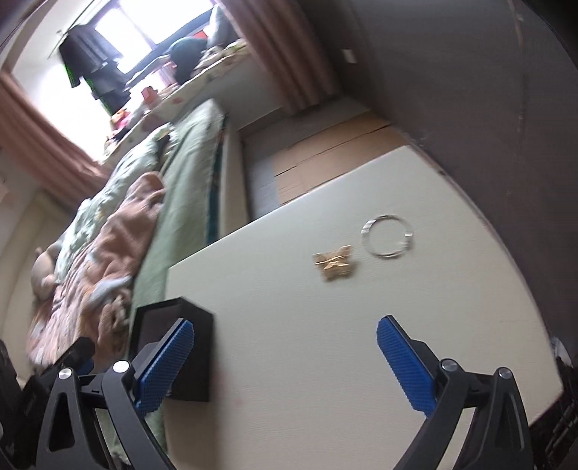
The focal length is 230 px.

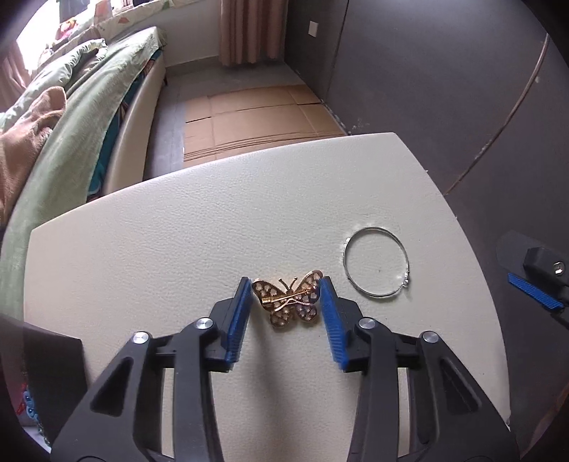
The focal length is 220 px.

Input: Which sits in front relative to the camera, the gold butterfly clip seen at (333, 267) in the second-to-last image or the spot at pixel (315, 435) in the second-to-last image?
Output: The spot at pixel (315, 435) in the second-to-last image is closer.
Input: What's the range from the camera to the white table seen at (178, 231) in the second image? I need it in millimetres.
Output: Somewhere near 140 mm.
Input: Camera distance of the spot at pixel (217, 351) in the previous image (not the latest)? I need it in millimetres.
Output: Roughly 241 mm.
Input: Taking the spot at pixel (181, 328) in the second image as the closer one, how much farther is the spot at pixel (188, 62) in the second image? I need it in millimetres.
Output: The gap is 958 mm.
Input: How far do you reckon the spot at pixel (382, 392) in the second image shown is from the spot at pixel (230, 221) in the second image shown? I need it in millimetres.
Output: Roughly 132 mm in a straight line.
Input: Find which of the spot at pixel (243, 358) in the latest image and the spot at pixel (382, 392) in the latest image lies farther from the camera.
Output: The spot at pixel (243, 358) in the latest image.
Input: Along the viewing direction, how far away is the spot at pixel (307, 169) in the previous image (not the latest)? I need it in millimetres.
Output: Roughly 1120 mm from the viewpoint.
